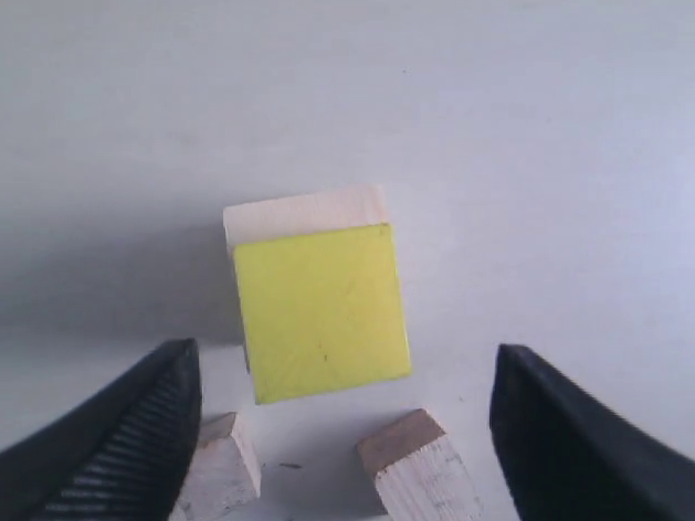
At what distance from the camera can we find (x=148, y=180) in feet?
1.08

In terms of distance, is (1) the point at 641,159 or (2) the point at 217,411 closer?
(2) the point at 217,411

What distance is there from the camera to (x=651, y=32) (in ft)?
1.20

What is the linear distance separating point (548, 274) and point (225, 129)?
229 mm

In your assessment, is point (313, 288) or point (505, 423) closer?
point (505, 423)

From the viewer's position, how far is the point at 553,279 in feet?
1.19

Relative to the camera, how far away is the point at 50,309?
0.32m

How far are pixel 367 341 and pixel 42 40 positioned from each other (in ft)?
0.88

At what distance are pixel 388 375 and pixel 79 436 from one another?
0.14 m

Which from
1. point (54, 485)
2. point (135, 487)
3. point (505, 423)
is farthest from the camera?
point (505, 423)

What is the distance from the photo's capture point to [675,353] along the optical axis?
14.79 inches

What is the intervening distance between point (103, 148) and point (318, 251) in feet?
0.63

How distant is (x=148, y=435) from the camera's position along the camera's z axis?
0.09 metres

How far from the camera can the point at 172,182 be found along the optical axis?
0.33m

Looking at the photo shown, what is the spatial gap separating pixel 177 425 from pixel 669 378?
37.1 centimetres

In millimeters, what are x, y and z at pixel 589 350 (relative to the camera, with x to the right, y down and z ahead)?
(161, 60, 368)

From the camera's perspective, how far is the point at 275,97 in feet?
1.10

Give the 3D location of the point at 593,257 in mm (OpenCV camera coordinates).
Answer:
(165, -2, 366)

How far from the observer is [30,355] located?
1.058 ft

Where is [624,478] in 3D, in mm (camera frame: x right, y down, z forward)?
(35, 28, 71)

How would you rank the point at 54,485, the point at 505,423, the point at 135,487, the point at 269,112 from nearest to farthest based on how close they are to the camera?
the point at 54,485, the point at 135,487, the point at 505,423, the point at 269,112

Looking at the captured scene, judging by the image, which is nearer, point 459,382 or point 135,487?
point 135,487

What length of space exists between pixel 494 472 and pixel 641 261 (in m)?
0.17
